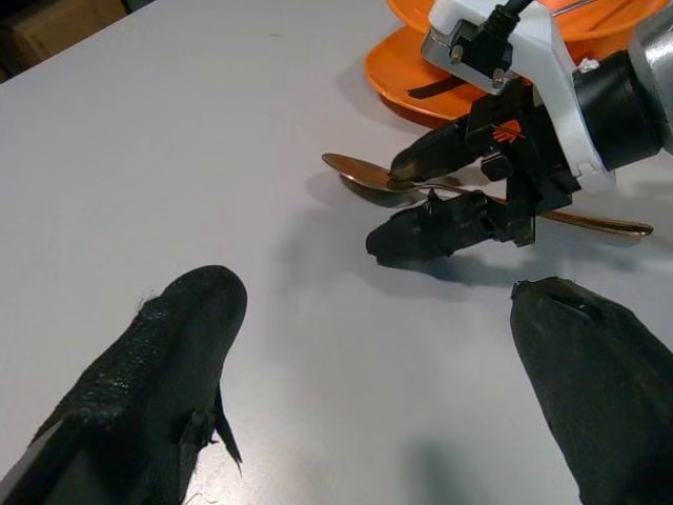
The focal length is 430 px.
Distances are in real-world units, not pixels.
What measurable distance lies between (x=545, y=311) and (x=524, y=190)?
120mm

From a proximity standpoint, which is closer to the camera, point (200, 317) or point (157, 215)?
point (200, 317)

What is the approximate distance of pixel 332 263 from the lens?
252 millimetres

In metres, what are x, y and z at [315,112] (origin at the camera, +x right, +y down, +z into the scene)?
(-0.023, -0.115, 0.352)

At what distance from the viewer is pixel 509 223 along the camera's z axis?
190 millimetres

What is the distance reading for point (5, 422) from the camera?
0.221 m

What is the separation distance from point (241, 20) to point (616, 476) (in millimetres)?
556

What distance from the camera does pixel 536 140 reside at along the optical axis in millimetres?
183

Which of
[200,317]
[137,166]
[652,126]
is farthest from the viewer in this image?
[137,166]

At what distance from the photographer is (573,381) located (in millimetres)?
78

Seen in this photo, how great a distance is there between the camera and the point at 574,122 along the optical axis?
170 millimetres

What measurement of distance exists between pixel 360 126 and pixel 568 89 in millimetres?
182

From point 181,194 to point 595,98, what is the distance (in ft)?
0.861

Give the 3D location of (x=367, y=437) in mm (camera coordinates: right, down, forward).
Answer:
(10, 81, 188)

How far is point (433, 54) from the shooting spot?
0.551 feet

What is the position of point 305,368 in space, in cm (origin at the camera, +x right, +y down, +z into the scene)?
(-1.9, 5.8, 21.3)

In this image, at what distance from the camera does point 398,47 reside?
355 mm

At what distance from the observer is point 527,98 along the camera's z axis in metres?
0.187

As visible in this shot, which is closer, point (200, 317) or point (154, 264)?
point (200, 317)

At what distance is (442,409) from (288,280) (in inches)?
4.31

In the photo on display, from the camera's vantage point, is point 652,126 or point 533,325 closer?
point 533,325

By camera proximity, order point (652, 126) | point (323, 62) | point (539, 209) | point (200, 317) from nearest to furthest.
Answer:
point (200, 317) < point (652, 126) < point (539, 209) < point (323, 62)

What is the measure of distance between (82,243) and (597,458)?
1.055 ft
